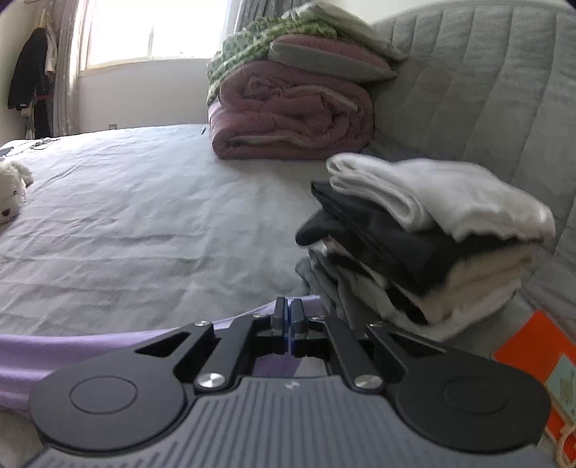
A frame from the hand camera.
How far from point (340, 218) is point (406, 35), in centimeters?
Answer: The distance is about 94.5 centimeters.
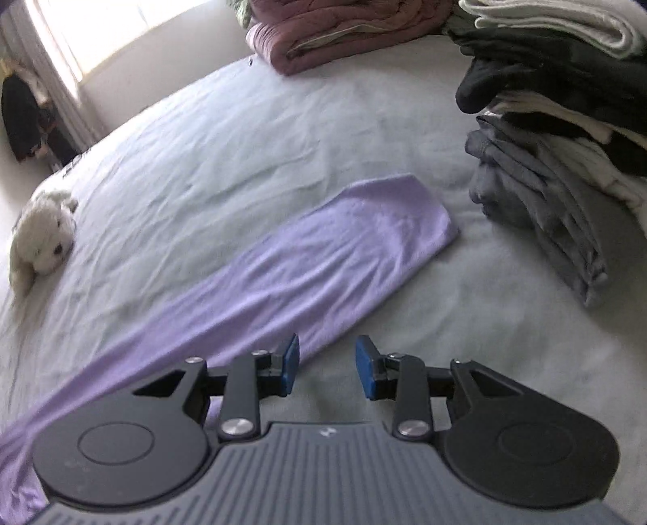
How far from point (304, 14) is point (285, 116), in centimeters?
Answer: The distance is about 37.4 centimeters.
